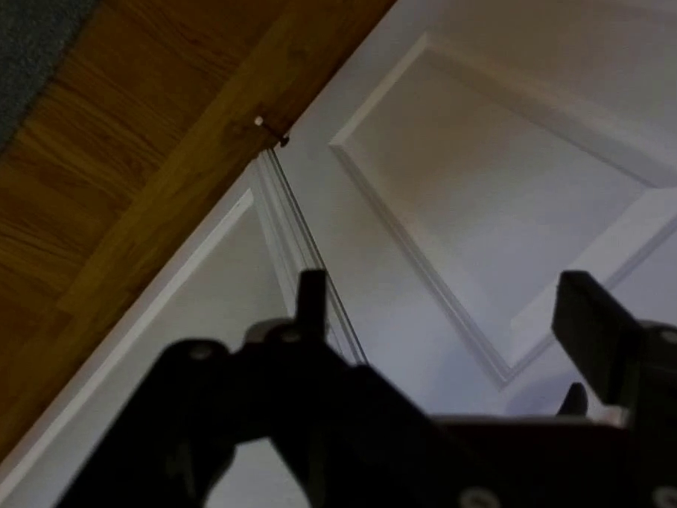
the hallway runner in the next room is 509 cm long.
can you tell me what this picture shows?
it's a tilted view past a dark gripper of white panelled surfaces that look like doors, next to a brown wood floor and a bit of grey carpet or mat.
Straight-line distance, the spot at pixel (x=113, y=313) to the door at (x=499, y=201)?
approx. 104.1 cm
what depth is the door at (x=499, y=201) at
approx. 59.8 cm
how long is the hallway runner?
the hallway runner is 509 cm long.
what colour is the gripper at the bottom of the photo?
the gripper is black.
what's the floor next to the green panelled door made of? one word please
wood, though the panelled door is white.
